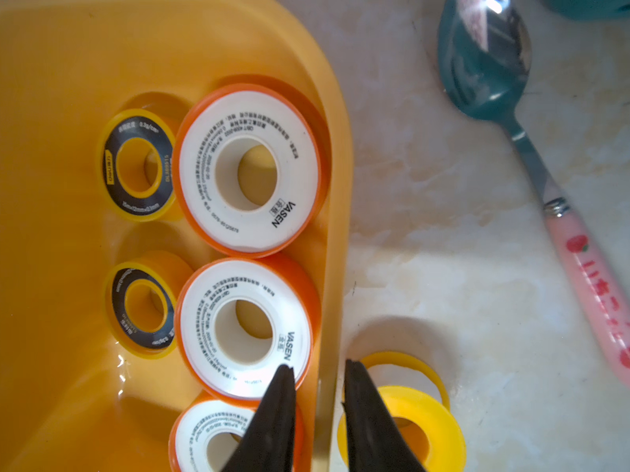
What's the camera depth reading for point (124, 203)? Answer: 15.1 cm
Estimate how far from the lens point (210, 312) is. Answer: 13.6 cm
Distance from point (388, 313) to point (124, 203)? Answer: 15.7 cm
how far away is point (517, 314) from the camera in this shot Answer: 12.9 cm
Would point (466, 102) be more than 20 cm from the camera in this shot? Answer: no
what depth is point (579, 432) at Answer: 13.2 cm
